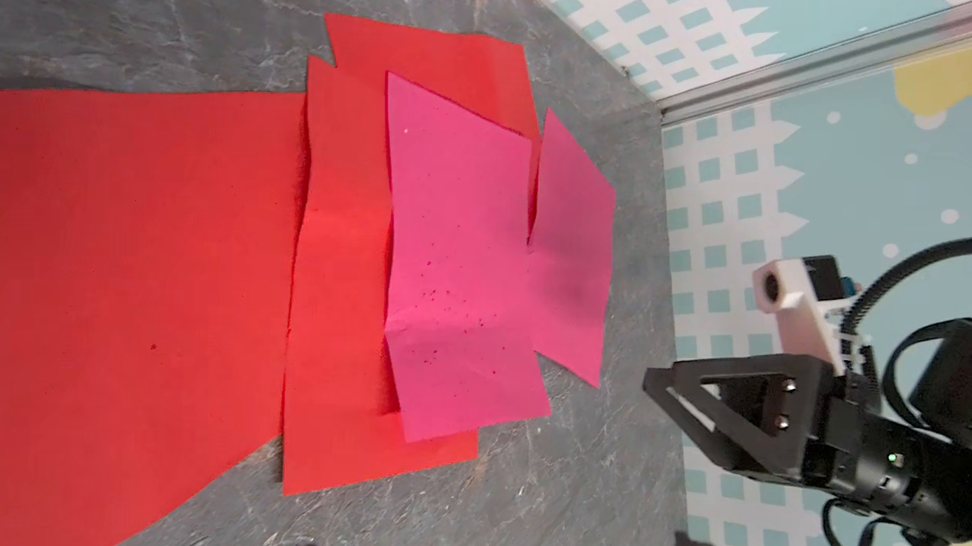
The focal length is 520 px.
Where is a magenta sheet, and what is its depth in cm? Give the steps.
Location: (469, 381)
Edge pixels: (449, 102), (472, 429)
Size in the image = sqrt((472 - 449)^2 + (429 - 102)^2) = 328 px
Real size: about 20.7 cm
Distance = focal length * real size / size in the image = 520 * 20.7 / 328 = 32.8 cm
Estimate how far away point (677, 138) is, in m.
0.797
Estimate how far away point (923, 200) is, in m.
0.612
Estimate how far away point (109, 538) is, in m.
0.188
